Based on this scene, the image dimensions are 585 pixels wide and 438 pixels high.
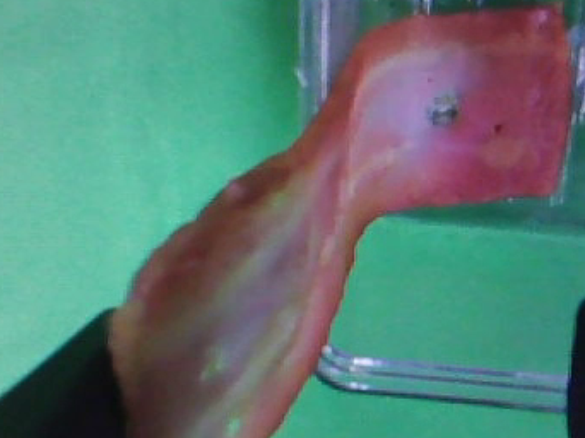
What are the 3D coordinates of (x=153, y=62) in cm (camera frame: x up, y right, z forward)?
(3.4, -3.1, 18.6)

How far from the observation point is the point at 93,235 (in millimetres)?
212

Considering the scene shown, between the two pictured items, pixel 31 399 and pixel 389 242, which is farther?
pixel 389 242

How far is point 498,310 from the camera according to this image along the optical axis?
0.204 metres

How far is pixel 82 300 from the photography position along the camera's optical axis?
223 millimetres

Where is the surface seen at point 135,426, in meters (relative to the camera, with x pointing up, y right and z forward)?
(-0.025, -0.019, 0.109)

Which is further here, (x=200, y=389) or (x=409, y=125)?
(x=409, y=125)

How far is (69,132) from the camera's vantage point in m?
0.199

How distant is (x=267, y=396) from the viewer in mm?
125

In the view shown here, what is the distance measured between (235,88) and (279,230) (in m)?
0.074

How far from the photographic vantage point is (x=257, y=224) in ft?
0.378

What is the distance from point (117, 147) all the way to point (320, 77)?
52 mm

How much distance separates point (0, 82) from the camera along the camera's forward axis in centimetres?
19.5

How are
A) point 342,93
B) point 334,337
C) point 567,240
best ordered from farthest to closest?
point 334,337
point 567,240
point 342,93

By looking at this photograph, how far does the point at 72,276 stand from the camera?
22.0 centimetres

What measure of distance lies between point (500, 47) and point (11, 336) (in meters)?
0.148

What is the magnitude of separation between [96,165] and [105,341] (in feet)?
0.332

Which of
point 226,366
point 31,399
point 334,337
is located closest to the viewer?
point 31,399

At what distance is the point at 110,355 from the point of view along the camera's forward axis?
0.105m

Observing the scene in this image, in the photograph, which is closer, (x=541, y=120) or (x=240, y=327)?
(x=240, y=327)

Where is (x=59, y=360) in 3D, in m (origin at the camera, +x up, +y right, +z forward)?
(-0.016, -0.027, 0.103)
